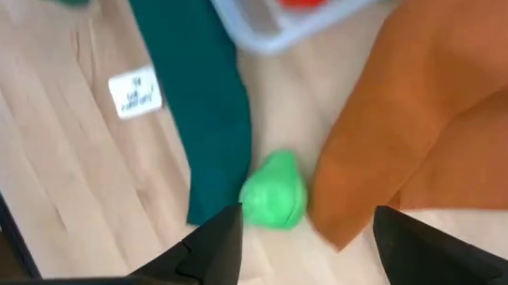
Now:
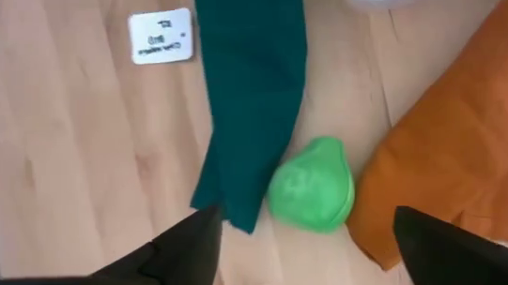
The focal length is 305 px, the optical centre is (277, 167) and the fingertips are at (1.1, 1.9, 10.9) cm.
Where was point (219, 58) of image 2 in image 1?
[180, 107]
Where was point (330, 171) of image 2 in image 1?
[281, 180]
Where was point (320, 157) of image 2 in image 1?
[273, 171]
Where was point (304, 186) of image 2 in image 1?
[261, 197]
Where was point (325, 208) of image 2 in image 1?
[283, 210]
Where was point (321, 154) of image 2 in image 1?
[274, 167]
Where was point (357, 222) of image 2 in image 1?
[314, 216]
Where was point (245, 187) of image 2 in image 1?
[222, 204]
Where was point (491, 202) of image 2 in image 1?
[423, 180]
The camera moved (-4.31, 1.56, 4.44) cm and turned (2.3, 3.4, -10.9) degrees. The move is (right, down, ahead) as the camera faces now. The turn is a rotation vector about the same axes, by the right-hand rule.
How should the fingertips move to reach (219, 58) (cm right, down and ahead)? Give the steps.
Same point in image 1: (180, 107)
Lens distortion: small
With the camera's turn undone = (180, 107) rotated by (-2.3, -3.4, 10.9) degrees = (173, 99)
Shift in x = 173 - 219 = -46 px
Pixels from centre = 173 - 277 = -104 px
Depth = (focal length * move right - pixels from centre * move ahead) / shift = (305 * (-4.31) - (-104) * 4.44) / (-46) = (-1314.55 - (-461.76)) / (-46) = -852.79 / (-46) = 18.5 cm
Right of the camera = (x - centre x) * depth / focal length = (219 - 277) * 18.5 / 305 = -3.5 cm
Down from the camera = (y - centre y) * depth / focal length = (58 - 167) * 18.5 / 305 = -6.6 cm
Offset = (right, down, depth) - fingertips = (-3.5, -6.6, 18.5) - (1.1, 1.9, 10.9) = (-4.6, -8.5, 7.6) cm
Between the fingers? no
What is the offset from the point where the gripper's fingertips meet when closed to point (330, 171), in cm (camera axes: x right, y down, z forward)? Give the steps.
Same point in image 1: (281, 180)
Lens distortion: small
With the camera's turn undone = (281, 180) rotated by (-2.3, -3.4, 10.9) degrees = (259, 191)
Shift in x = 259 - 330 = -71 px
Pixels from centre = 259 - 277 = -18 px
Depth = (focal length * move right - pixels from centre * move ahead) / shift = (305 * (-4.31) - (-18) * 4.44) / (-71) = (-1314.55 - (-79.92)) / (-71) = -1234.63 / (-71) = 17.4 cm
Right of the camera = (x - centre x) * depth / focal length = (330 - 277) * 17.4 / 305 = 3.0 cm
Down from the camera = (y - centre y) * depth / focal length = (171 - 167) * 17.4 / 305 = 0.2 cm
Offset = (right, down, depth) - fingertips = (3.0, 0.2, 17.4) - (1.1, 1.9, 10.9) = (1.9, -1.7, 6.5) cm
Between the fingers? no
